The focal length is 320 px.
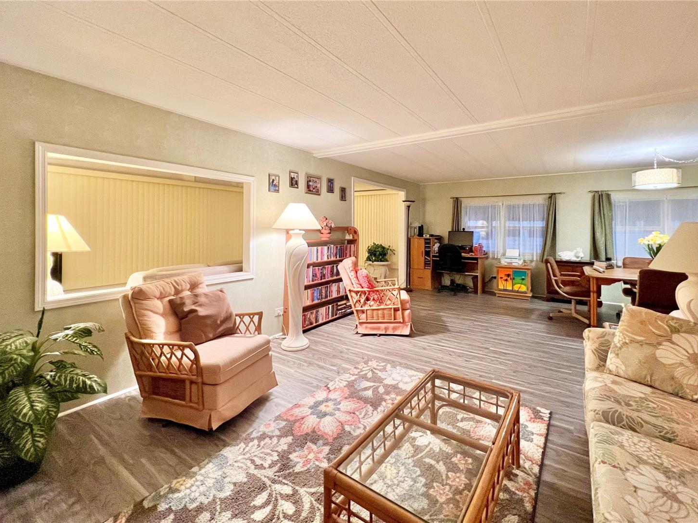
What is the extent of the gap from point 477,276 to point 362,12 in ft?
19.6

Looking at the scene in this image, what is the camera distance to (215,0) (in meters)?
1.48

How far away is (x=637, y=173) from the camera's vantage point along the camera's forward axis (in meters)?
3.70

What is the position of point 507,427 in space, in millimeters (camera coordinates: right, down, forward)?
(721, 754, 1397)

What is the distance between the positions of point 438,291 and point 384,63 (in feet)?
17.5

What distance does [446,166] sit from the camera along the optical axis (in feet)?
17.4

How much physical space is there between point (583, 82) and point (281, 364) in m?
3.41

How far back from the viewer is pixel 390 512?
3.33 ft

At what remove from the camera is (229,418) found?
214 cm

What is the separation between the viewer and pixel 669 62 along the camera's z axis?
74.5 inches

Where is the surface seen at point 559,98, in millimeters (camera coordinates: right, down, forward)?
(1697, -1307, 2452)

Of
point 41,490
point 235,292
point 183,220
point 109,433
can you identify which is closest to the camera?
point 41,490

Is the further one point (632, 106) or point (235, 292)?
point (235, 292)

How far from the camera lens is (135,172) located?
451cm

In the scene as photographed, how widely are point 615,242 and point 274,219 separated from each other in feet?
19.3

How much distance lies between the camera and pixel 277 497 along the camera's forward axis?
1570mm

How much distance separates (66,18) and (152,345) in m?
1.84

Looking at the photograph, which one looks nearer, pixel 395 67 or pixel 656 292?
pixel 395 67

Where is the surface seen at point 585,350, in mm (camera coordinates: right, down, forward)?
(1546, 583, 1985)

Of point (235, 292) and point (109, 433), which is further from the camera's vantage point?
point (235, 292)

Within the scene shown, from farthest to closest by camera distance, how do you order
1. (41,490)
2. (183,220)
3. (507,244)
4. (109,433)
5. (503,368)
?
1. (507,244)
2. (183,220)
3. (503,368)
4. (109,433)
5. (41,490)

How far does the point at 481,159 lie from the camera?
4.64m

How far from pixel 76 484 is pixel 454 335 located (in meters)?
3.52
